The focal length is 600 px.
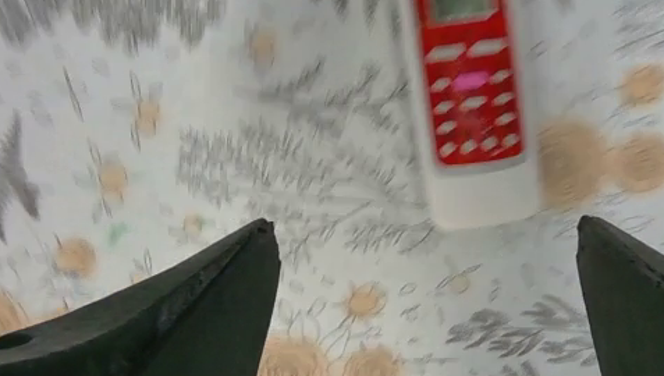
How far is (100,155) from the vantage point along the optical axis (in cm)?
30.0

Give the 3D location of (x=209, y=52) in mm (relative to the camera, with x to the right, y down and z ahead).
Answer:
(-55, -62, 286)

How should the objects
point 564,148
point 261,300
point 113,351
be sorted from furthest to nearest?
point 564,148, point 261,300, point 113,351

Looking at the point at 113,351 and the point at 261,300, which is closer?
the point at 113,351

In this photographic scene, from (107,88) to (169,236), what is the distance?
0.074 metres

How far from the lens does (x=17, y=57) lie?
0.964 ft

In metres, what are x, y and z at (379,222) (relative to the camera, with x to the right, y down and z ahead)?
(0.024, 0.017, 0.295)

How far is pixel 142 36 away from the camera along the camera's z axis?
0.287 m

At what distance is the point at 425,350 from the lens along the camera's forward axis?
0.307 metres

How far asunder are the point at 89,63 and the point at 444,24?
0.162 metres

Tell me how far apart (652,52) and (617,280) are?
0.658 ft

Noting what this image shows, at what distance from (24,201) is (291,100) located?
0.134 meters

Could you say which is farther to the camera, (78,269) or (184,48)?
(78,269)

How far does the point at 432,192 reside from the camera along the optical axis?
28.0 centimetres

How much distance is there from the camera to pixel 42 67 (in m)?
0.294

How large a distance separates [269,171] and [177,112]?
0.050 m

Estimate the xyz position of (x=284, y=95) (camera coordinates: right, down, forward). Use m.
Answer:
(-0.021, -0.043, 0.287)

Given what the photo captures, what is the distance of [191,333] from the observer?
0.104 meters

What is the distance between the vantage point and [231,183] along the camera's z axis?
0.975 ft

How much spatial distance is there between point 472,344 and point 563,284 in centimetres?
5.5

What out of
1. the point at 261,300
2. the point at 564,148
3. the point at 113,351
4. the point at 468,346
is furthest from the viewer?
the point at 468,346

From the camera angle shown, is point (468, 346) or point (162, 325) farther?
point (468, 346)

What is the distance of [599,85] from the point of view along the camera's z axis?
0.272m
